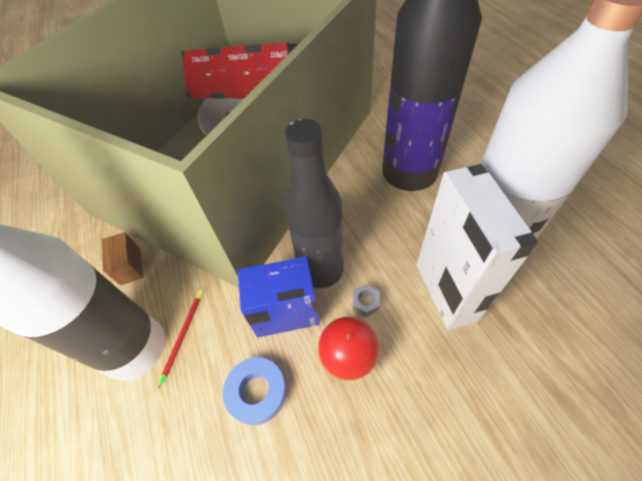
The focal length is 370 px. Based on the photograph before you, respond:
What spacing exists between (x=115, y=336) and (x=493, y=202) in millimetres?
373

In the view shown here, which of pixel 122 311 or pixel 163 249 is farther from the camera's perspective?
pixel 163 249

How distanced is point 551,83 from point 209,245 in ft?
1.143

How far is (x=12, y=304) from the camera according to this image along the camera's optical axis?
10.69 inches

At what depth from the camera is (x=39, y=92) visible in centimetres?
44.8

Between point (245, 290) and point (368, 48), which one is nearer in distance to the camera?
point (245, 290)

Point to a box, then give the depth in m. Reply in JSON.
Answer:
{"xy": [471, 245], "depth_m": 0.327}

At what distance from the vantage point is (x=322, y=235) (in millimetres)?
380

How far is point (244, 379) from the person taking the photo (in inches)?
16.13

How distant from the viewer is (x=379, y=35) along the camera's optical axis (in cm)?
81.0

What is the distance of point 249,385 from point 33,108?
36.0 centimetres

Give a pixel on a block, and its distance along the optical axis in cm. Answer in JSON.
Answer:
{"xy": [121, 259], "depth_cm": 47.1}

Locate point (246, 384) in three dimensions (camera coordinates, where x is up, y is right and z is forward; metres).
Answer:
(-0.162, -0.084, 0.419)

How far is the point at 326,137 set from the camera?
0.535 metres

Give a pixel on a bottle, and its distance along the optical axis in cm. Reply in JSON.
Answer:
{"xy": [313, 205], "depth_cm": 35.0}

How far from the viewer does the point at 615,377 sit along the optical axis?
1.306 ft

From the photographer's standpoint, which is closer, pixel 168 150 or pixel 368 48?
pixel 368 48

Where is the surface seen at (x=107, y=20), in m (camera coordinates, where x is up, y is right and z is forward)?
(0.289, -0.282, 0.485)

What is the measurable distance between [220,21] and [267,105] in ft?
1.324

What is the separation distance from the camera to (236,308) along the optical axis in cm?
47.1
